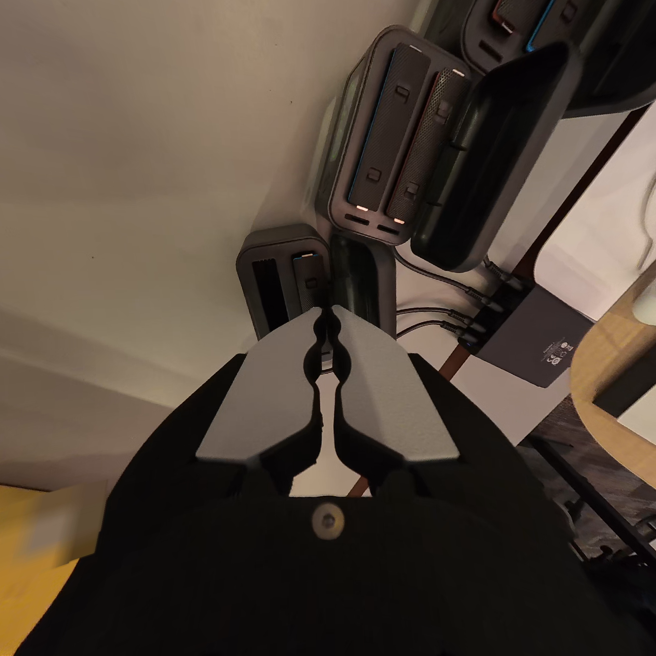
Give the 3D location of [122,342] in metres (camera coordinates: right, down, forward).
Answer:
(-0.144, 0.010, 0.193)

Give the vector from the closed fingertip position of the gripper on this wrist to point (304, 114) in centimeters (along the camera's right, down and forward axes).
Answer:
(-1.3, -10.7, 0.6)

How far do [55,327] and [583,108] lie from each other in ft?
0.984

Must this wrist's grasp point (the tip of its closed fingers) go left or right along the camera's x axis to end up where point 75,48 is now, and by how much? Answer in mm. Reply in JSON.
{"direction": "left", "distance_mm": 114}

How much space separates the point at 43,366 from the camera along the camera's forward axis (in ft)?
0.627

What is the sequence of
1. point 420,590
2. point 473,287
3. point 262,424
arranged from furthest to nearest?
1. point 473,287
2. point 262,424
3. point 420,590

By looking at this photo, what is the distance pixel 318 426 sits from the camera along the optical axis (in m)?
0.072

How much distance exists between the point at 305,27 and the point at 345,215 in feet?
0.307

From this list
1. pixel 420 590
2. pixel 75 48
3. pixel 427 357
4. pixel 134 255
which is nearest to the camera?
pixel 420 590

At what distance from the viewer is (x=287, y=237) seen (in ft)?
0.452

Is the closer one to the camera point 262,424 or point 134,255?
point 262,424

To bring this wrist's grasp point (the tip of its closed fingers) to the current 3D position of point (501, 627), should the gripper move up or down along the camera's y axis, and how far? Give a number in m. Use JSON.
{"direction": "down", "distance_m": 0.051}

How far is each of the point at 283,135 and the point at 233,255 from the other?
0.074m

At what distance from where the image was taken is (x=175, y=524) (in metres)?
0.049

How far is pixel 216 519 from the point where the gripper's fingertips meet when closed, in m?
0.106

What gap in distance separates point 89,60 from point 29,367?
0.619ft

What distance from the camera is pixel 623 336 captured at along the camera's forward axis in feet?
0.439

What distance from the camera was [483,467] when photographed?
6.2 cm

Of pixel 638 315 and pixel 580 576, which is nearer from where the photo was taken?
pixel 580 576

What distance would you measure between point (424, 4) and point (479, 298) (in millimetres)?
170

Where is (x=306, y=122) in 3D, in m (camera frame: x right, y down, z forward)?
(-0.012, -0.113, 0.152)

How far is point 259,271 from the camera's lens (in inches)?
5.50

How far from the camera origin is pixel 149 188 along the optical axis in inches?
6.04

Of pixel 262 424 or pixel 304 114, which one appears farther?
pixel 304 114

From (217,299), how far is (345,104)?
0.135m

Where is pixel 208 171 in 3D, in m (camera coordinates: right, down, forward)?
(-0.067, -0.088, 0.154)

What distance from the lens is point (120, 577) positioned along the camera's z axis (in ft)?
0.140
